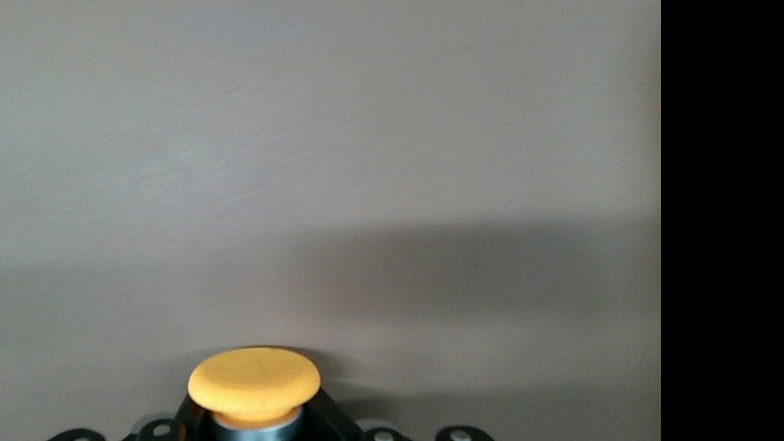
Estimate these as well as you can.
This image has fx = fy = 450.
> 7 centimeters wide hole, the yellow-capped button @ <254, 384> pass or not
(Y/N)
Y
